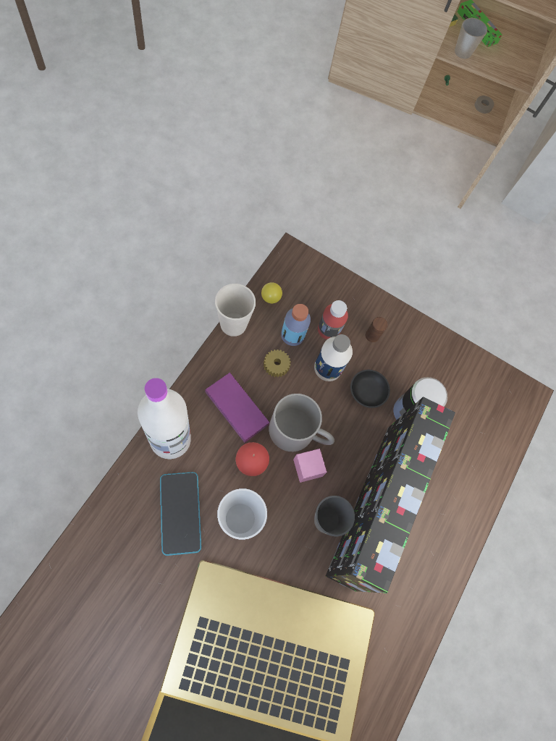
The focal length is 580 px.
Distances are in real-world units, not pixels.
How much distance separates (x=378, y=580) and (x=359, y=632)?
210 millimetres

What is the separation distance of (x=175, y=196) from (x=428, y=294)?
3.072 ft

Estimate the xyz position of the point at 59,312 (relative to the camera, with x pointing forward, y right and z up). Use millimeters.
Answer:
(1805, -687, 181)

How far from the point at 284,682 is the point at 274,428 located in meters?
0.42

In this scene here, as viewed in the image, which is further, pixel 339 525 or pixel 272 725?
pixel 339 525

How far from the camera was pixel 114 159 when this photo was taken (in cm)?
202.5

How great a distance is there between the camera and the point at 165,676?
0.93 meters

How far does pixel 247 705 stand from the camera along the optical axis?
0.93 m

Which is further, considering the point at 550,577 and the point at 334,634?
the point at 550,577

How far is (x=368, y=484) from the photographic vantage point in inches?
41.01

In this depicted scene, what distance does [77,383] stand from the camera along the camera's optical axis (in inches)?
68.24

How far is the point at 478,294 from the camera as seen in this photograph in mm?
1992

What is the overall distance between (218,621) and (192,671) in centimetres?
8.4

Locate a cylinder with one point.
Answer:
(376,329)

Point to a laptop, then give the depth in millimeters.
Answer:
[261,663], 951 millimeters

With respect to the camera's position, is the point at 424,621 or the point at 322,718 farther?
the point at 424,621

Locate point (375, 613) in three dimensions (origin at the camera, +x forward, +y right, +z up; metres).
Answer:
(1.008, 0.171, -0.426)

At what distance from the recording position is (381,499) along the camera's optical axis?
873mm

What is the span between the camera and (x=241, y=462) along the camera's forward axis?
1027mm
